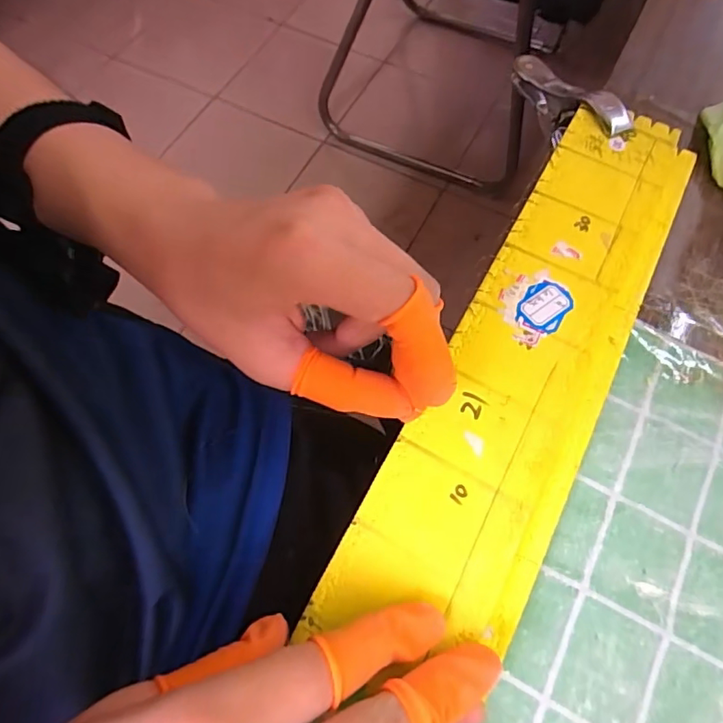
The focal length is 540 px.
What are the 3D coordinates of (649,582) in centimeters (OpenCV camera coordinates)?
(13.2, 10.1, 24.4)

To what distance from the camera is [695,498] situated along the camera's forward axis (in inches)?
10.06

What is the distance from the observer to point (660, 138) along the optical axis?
1.039 feet

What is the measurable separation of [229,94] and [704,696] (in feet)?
4.805

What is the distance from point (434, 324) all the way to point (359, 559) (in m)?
0.106

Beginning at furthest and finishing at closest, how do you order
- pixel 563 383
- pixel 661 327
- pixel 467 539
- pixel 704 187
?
pixel 704 187 > pixel 661 327 > pixel 563 383 > pixel 467 539

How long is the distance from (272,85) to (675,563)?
56.07 inches

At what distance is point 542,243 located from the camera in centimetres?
28.8

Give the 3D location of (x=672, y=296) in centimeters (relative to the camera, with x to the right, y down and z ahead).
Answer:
(18.0, -3.8, 30.1)

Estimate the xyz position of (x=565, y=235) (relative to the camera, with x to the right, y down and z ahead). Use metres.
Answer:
(0.113, -0.070, 0.290)

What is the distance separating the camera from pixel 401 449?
24.8cm

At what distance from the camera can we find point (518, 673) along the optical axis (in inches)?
9.18

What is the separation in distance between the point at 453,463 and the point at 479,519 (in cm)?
2.6

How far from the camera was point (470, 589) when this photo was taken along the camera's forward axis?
223mm

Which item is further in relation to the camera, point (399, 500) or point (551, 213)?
point (551, 213)

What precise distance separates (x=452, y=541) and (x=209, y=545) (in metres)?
0.152

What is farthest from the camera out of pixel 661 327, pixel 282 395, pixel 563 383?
pixel 282 395

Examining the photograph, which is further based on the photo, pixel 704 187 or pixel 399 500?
pixel 704 187

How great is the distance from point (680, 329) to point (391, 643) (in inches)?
8.89

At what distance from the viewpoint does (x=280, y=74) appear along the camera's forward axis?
4.496 feet

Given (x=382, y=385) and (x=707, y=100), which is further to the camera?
(x=707, y=100)

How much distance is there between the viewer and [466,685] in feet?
0.638

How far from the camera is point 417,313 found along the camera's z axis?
0.637ft
